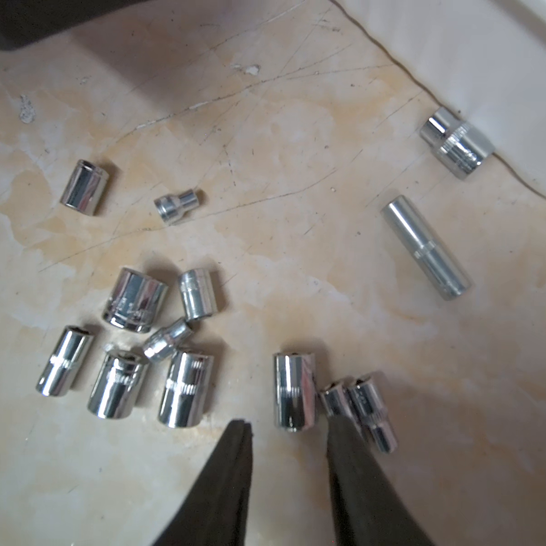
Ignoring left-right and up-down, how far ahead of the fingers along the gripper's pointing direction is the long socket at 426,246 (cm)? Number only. 6
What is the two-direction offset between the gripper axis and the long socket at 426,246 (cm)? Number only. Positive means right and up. (6, 4)
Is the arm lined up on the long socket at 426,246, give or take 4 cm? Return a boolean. False
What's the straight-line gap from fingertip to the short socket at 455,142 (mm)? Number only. 130
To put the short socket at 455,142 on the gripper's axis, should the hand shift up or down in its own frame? up
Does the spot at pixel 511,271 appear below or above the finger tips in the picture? Above
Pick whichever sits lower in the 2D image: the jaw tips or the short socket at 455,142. The jaw tips
